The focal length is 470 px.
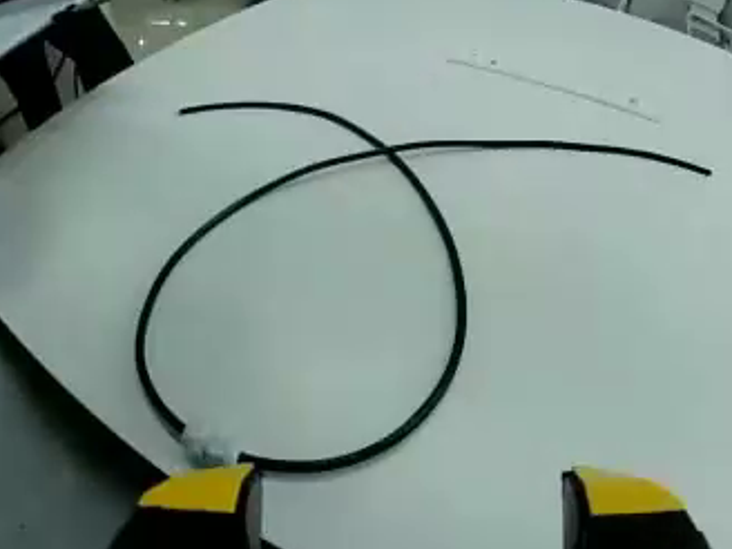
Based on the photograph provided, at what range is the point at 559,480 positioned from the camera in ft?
0.692

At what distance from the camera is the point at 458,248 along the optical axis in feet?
1.079

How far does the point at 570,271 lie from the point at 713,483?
0.175 metres

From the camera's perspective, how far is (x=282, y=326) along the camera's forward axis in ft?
0.962

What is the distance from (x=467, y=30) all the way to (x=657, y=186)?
428 millimetres

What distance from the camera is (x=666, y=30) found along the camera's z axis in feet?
2.372

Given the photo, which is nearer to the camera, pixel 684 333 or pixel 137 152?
pixel 684 333

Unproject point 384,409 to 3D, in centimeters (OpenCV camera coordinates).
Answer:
(0.9, 7.4, 25.0)

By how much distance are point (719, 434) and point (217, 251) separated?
364mm

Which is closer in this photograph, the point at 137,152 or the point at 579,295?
the point at 579,295

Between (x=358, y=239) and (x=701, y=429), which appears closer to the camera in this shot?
(x=701, y=429)

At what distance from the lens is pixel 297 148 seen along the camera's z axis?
0.433 meters

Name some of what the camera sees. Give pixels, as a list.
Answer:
- small silvery cable gland (201, 447)

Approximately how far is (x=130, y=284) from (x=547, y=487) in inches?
12.25

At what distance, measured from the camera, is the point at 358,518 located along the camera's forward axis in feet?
0.686

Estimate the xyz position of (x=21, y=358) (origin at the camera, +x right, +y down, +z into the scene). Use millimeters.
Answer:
(-269, 64, 289)

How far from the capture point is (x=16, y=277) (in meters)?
0.342

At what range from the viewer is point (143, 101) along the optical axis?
0.551 meters
